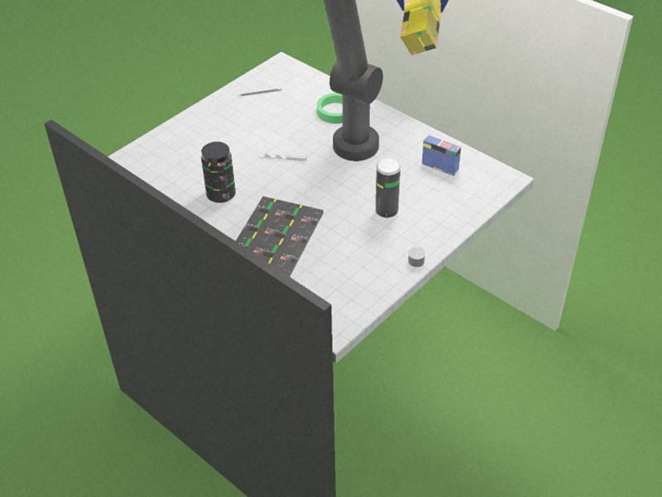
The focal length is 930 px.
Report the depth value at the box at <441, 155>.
About 2.17 metres
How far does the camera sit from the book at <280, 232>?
About 2.05 metres
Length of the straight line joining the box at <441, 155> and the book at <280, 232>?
About 0.43 metres
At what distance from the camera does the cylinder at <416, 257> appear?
About 1.97 metres
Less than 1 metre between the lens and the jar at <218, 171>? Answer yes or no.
No
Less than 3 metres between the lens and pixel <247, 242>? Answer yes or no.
Yes
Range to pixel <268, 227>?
About 2.06 metres
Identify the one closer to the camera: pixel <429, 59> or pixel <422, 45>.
Pixel <422, 45>
